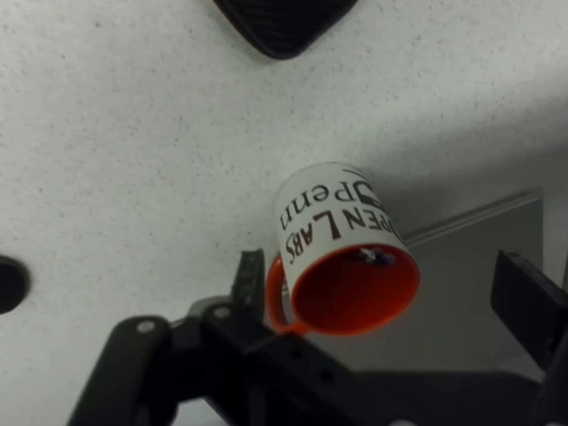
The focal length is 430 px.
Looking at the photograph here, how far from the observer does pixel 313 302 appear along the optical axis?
0.298m

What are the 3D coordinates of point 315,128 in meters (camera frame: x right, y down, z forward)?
(0.022, -0.061, 0.309)

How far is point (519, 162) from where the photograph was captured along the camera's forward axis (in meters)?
0.354

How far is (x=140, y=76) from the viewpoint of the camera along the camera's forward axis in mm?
272

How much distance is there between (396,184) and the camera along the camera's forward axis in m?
0.349

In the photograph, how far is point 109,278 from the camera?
1.188 ft

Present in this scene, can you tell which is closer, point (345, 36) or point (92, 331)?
point (345, 36)

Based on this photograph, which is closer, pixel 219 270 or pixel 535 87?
pixel 535 87

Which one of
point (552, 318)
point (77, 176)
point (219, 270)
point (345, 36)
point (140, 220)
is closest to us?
point (552, 318)

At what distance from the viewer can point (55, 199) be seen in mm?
313

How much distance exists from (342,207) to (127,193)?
0.156 m

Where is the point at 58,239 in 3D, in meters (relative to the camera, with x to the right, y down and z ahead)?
(-0.171, 0.020, 0.333)

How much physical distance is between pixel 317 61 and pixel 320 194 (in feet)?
0.286

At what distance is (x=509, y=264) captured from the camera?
0.148 m

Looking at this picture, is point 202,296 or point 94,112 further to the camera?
point 202,296

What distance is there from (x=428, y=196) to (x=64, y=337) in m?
0.344

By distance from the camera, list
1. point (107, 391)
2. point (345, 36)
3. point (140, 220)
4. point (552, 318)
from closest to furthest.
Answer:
point (107, 391) → point (552, 318) → point (345, 36) → point (140, 220)

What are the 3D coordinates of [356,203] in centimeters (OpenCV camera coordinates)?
(4.8, -0.6, 28.6)

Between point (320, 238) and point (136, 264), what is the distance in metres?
0.172

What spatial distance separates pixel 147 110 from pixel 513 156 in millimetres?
283

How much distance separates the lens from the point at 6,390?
426 millimetres

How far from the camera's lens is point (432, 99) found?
309mm

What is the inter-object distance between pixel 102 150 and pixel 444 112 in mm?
243
